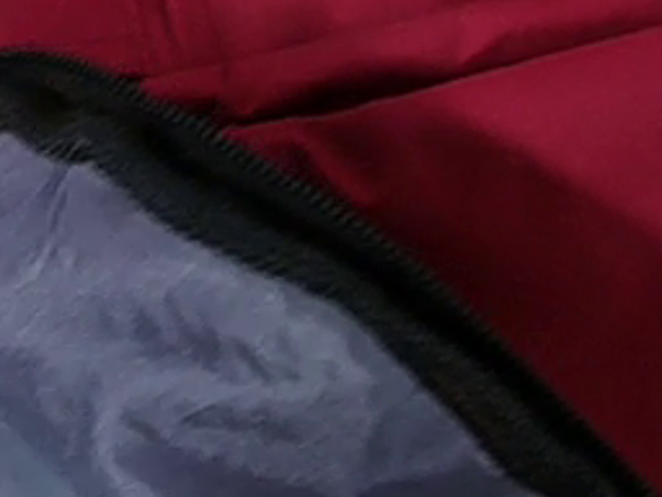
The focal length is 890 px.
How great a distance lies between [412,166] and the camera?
20.2cm

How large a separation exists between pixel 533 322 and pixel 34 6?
14.5 centimetres

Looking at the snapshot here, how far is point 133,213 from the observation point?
0.126 m

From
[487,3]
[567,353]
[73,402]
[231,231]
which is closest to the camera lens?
[231,231]

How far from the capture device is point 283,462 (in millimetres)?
124

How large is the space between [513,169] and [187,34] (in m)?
0.088

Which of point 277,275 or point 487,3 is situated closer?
point 277,275

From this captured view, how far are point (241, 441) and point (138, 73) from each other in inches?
4.52

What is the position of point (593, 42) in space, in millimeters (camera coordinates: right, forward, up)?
(64, 210, 52)

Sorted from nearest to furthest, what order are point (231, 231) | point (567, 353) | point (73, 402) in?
1. point (231, 231)
2. point (73, 402)
3. point (567, 353)

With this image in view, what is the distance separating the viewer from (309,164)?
0.658 ft

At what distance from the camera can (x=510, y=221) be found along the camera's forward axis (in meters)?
0.199

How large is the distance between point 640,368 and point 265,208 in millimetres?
116

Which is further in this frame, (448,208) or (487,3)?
(487,3)

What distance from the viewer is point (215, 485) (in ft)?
0.420

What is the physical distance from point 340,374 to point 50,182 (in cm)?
5.4

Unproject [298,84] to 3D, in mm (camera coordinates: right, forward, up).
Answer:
(-8, 217, 40)

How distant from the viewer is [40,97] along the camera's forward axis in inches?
4.99

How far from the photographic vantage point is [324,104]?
216mm

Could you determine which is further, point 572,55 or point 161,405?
point 572,55

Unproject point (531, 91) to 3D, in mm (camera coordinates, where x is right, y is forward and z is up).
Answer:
(47, 204, 37)

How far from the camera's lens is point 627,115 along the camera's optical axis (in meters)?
0.202
